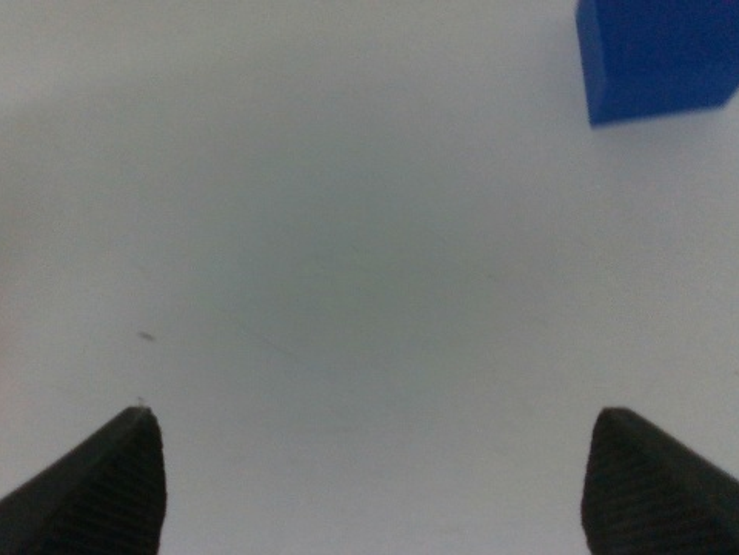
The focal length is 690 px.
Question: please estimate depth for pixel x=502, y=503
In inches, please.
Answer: 10.7 in

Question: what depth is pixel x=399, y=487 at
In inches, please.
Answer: 11.0 in

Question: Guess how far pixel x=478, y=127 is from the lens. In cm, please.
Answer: 29.4 cm

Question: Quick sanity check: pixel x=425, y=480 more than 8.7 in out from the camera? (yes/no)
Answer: yes

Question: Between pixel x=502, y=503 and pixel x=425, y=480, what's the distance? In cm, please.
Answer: 3.0 cm

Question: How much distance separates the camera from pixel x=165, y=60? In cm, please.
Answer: 32.7 cm

